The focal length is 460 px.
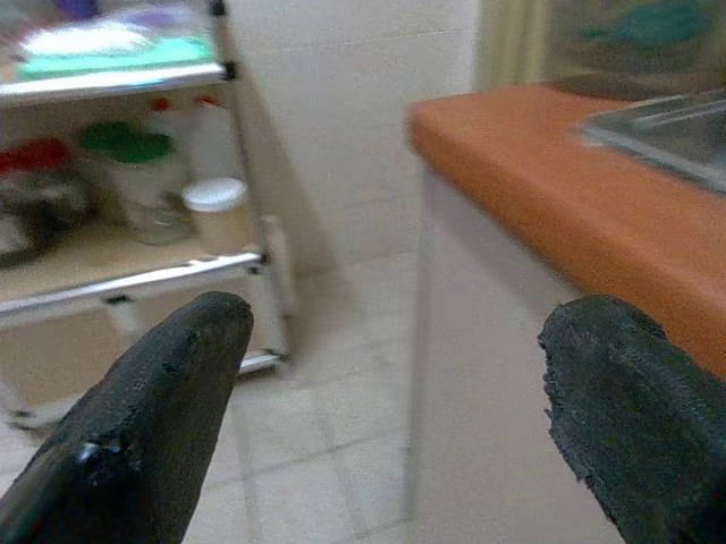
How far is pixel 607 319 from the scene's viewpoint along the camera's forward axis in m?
0.082

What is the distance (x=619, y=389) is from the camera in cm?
7.2

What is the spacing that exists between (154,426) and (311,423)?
0.999 m

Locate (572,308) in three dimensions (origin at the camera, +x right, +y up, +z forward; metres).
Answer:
(0.041, -0.008, 0.090)

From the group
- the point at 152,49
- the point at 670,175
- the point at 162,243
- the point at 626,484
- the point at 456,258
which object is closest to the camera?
the point at 626,484

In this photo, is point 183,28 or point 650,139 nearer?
point 650,139

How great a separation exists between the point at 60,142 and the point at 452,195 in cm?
95.1

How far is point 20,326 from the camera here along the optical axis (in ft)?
2.761

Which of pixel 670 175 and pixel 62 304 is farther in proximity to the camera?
pixel 62 304

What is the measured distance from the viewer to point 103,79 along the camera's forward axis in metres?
0.677

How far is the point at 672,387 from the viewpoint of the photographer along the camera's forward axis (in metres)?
0.064

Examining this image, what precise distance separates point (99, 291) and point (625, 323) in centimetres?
93.2

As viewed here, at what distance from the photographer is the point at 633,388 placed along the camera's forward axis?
0.069m

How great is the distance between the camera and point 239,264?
2.935ft

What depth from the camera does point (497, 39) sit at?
3.623ft

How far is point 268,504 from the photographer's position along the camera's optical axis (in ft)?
2.862

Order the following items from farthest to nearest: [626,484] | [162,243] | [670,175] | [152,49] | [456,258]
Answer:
[162,243] > [152,49] > [456,258] > [670,175] > [626,484]

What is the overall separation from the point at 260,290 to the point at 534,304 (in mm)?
738

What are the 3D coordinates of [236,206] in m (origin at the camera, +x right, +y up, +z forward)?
(-0.237, 0.112, 0.862)

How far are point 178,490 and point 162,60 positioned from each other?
0.782 meters

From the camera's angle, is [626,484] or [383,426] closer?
[626,484]

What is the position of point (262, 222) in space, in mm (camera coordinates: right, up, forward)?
(-192, 84, 880)

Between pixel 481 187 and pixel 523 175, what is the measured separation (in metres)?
0.037
